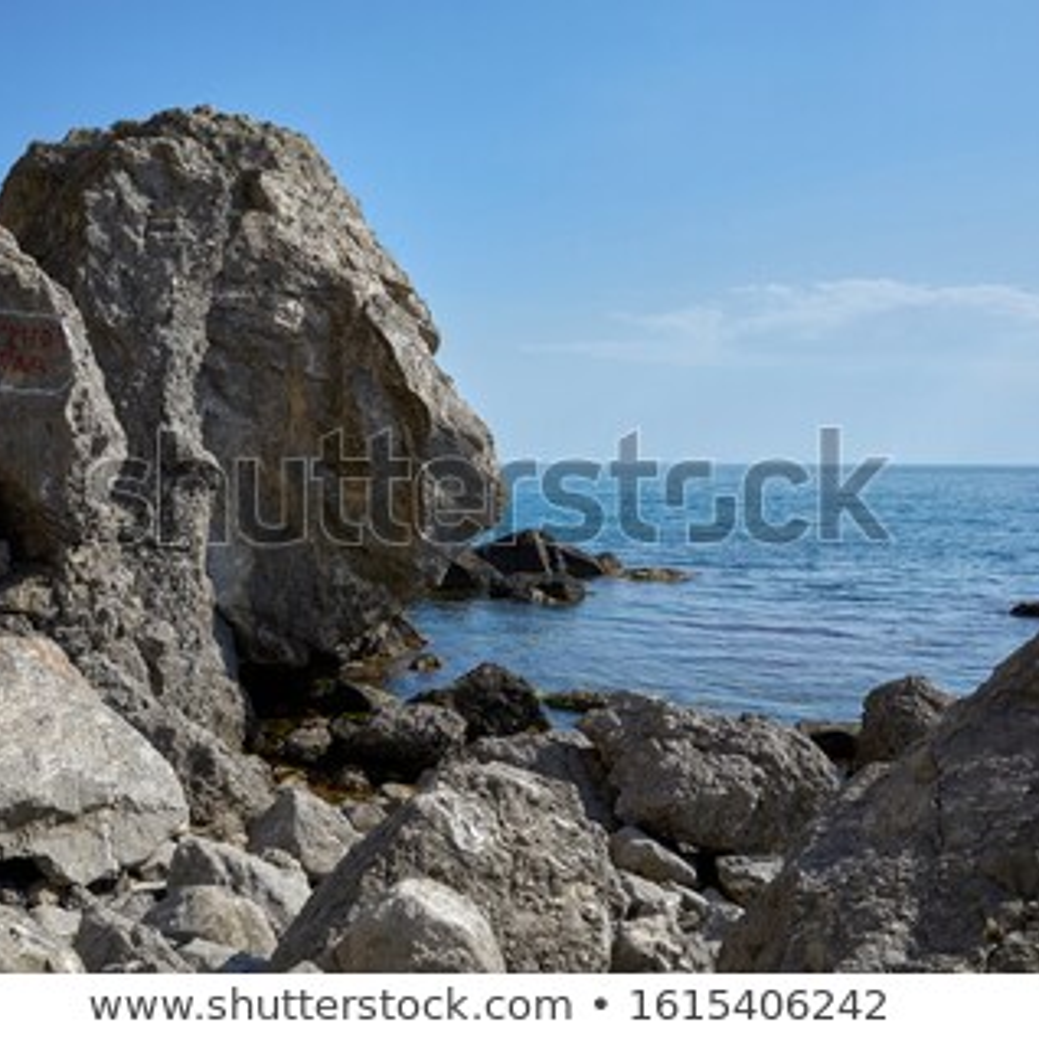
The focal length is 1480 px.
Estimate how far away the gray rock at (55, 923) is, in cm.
754.7
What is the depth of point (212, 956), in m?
6.250
